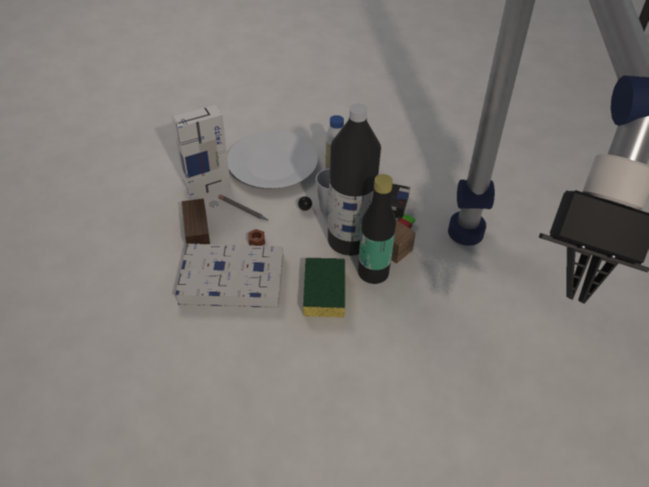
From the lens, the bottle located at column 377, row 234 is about 114 centimetres away.
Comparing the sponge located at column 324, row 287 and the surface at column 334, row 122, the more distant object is the surface at column 334, row 122.
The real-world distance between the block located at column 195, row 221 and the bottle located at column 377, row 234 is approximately 38 centimetres.
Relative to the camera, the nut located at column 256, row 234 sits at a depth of 130 centimetres.
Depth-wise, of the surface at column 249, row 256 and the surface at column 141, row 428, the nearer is the surface at column 141, row 428.
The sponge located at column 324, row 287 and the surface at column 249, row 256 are 16 centimetres apart.
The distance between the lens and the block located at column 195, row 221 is 129 centimetres.
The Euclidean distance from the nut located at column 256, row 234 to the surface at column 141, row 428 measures 44 centimetres.
